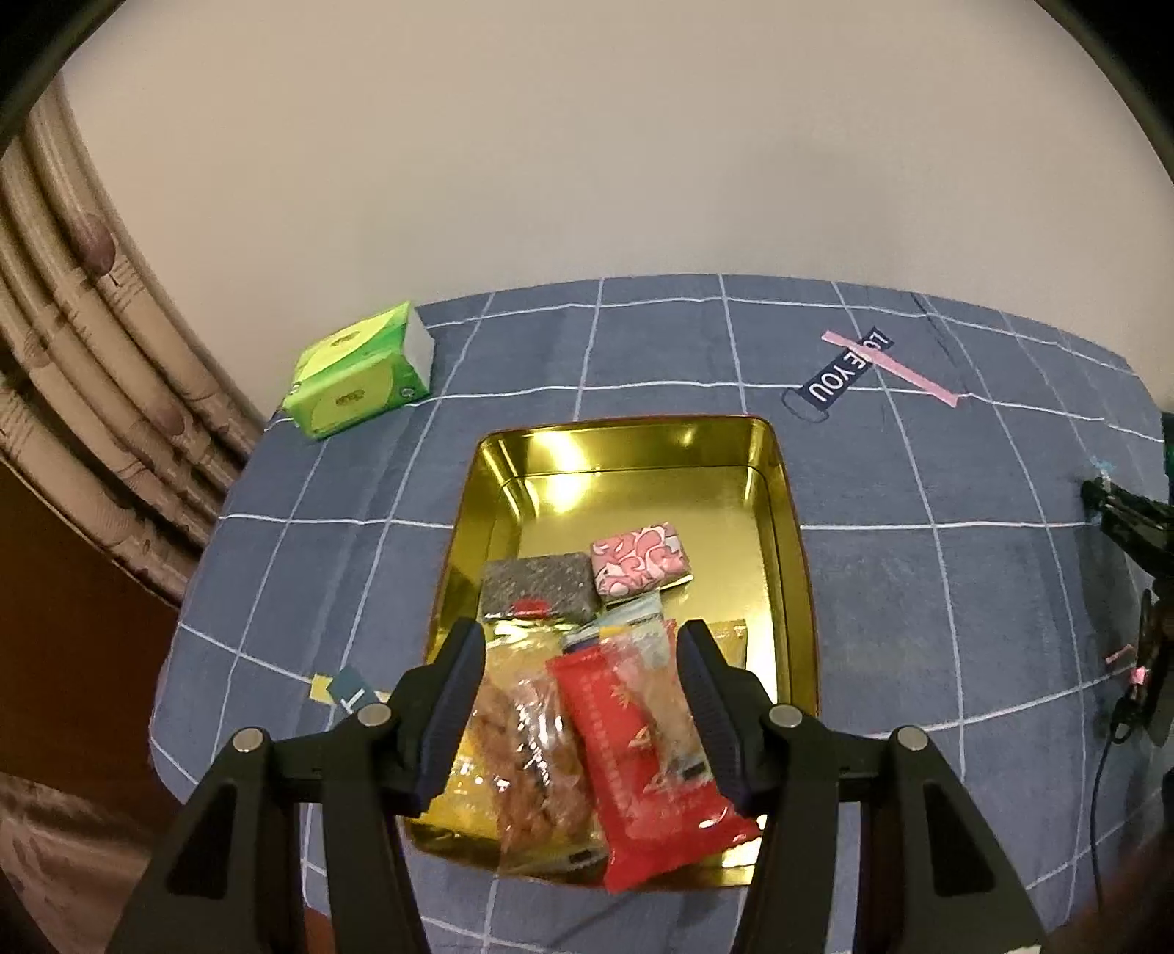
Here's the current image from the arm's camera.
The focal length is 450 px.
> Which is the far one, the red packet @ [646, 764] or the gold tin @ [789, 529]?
gold tin
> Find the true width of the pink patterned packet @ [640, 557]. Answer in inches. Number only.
1.3
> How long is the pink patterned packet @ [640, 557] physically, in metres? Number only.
0.050
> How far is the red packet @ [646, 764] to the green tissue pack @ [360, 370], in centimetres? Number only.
35.8
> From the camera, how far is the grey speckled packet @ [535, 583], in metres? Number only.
0.235
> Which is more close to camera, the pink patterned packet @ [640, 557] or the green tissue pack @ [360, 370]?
pink patterned packet
